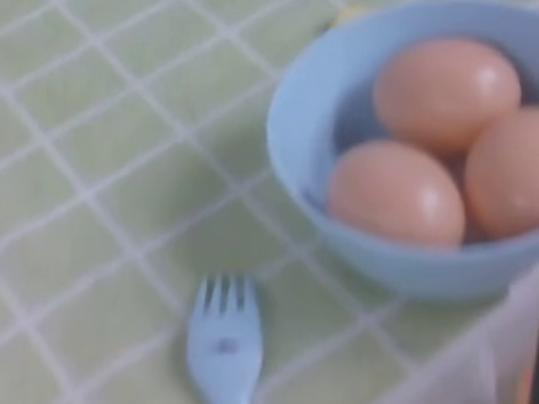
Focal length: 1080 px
If you could just squeeze the egg @ (443, 88) through an opening, would the light-blue bowl @ (321, 114) make it through that same opening? no
A card covers exactly one half of the image, right or left. Which half must it be if the egg @ (443, 88) is hidden? right
If a camera's view just spans the light-blue bowl @ (321, 114), would the egg @ (443, 88) at that same distance fit inside it too? yes
